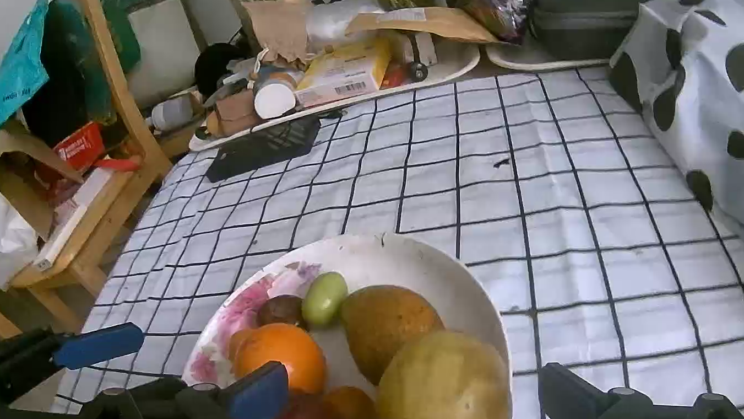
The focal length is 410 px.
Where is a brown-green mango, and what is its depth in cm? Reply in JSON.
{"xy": [389, 322], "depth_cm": 20.4}
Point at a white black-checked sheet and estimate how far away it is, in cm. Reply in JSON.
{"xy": [557, 192], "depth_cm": 28.7}
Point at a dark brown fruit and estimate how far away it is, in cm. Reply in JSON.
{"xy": [280, 309], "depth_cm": 25.1}
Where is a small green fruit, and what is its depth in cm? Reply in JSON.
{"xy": [324, 298], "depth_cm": 24.5}
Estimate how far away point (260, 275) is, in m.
0.271
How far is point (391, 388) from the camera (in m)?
0.131
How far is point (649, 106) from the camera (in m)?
0.299
